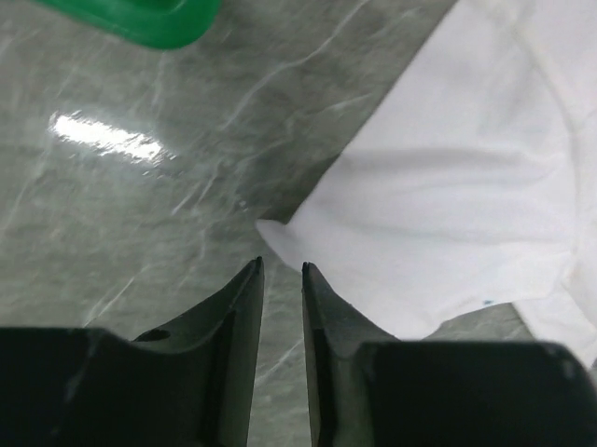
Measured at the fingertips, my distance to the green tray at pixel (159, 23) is 95mm.
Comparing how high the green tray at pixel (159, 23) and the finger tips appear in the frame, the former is higher.
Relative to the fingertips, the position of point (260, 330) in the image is lower.
